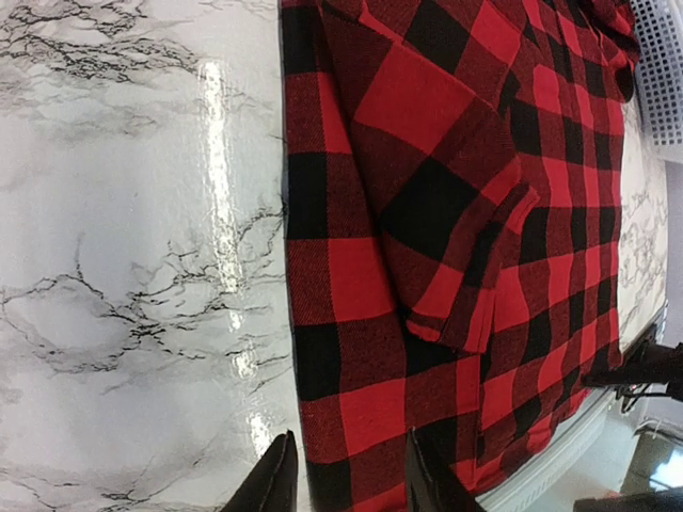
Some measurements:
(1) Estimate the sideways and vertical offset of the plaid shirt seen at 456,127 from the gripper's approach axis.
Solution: 0.044 metres right, 0.081 metres up
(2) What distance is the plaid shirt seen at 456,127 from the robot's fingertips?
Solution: 0.128 metres
